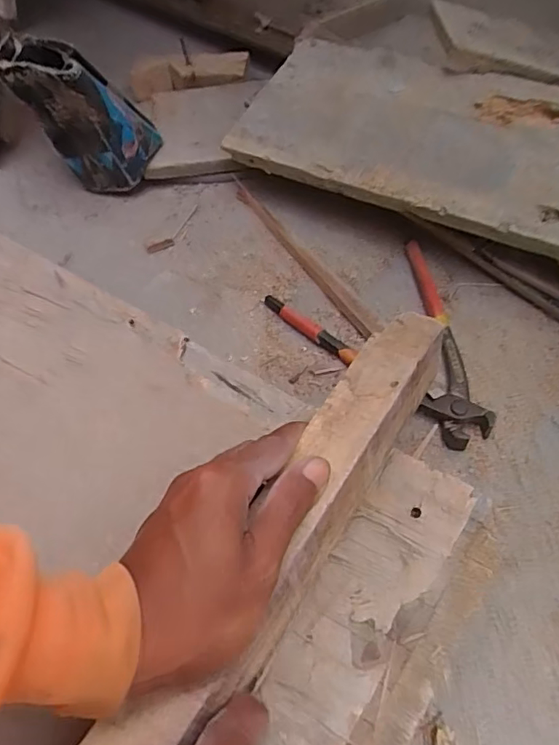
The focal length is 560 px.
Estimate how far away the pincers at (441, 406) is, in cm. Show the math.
Edges: (265, 295), (465, 449)
True span: about 20.6 cm
Span in pixels = sqrt((465 - 265)^2 + (449 - 295)^2) = 252 px
Depth = focal length * true span / span in pixels = 560 * 20.6 / 252 = 45.8 cm
